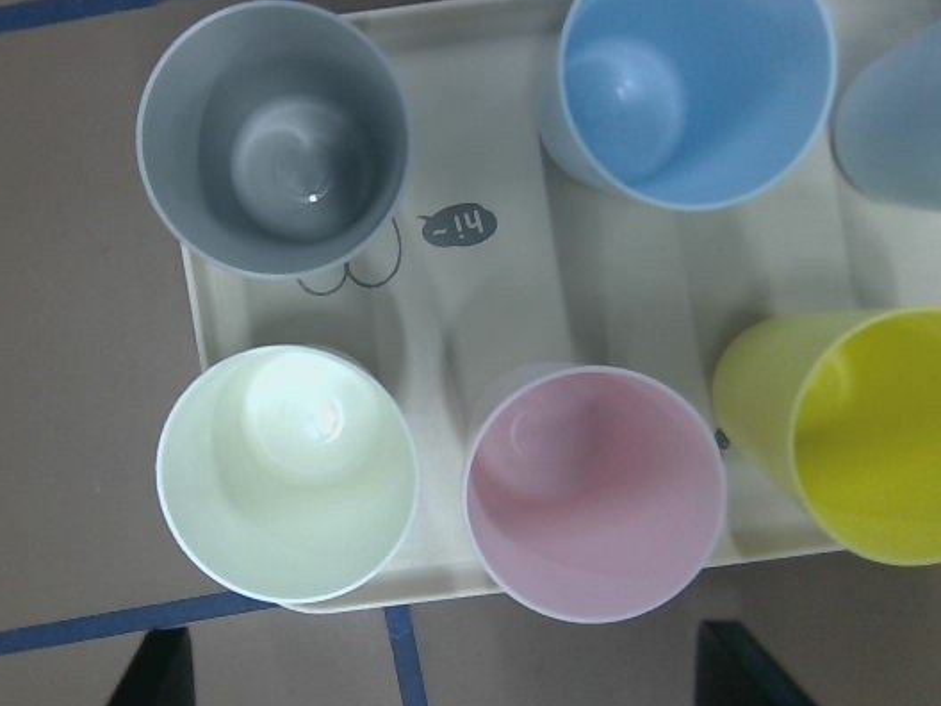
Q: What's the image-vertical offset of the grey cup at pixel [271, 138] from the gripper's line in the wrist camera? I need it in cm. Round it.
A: Shift 12 cm up to line up.
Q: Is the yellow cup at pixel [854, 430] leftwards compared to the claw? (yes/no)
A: no
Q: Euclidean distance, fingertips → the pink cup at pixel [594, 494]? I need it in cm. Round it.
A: 14 cm.
